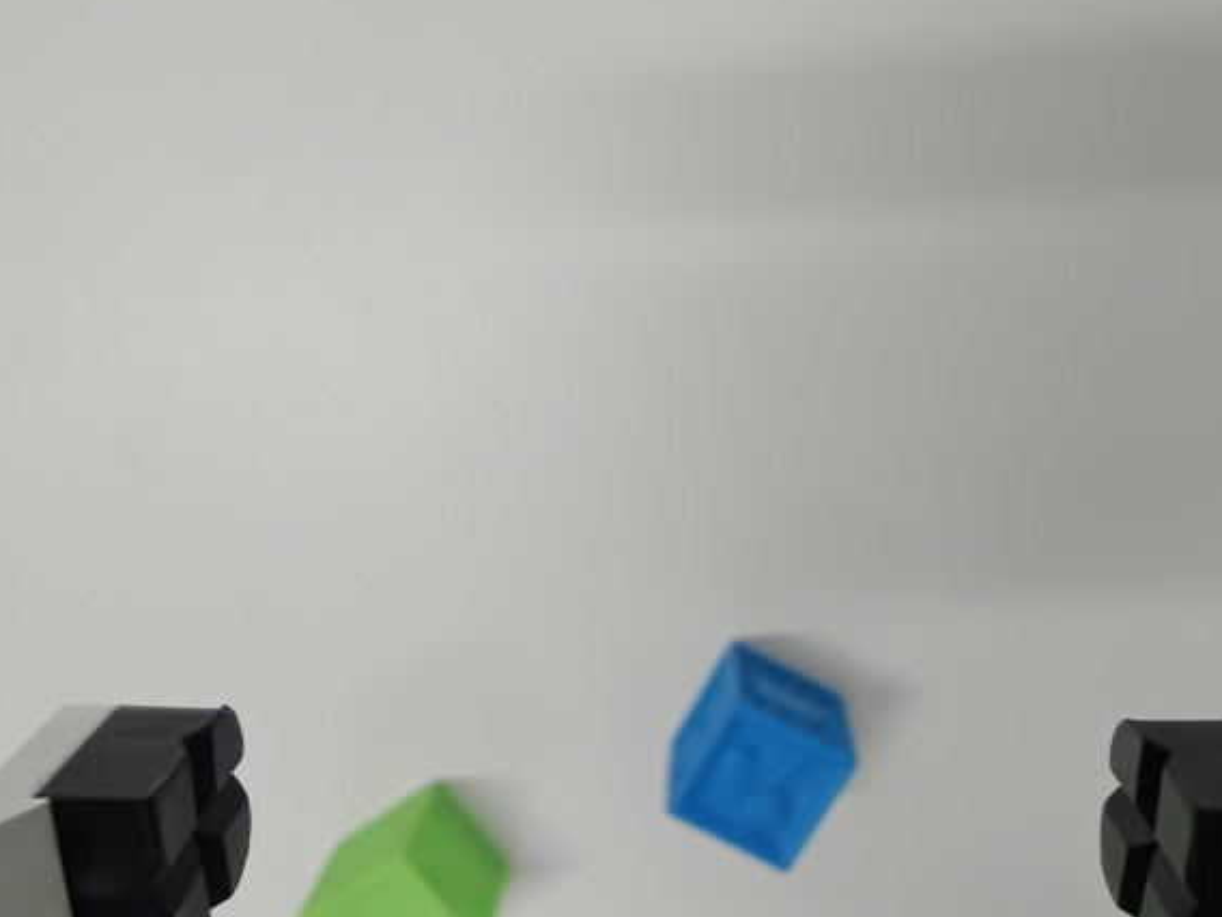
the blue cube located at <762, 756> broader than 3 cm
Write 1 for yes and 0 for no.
1
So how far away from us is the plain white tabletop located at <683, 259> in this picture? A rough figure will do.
It's roughly 41 cm from the lens.
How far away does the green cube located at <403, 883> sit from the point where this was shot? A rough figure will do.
Maybe 42 cm.
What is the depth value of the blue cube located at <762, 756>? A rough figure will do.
Maybe 41 cm.
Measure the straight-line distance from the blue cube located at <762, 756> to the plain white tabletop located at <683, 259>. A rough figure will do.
Close to 19 cm.
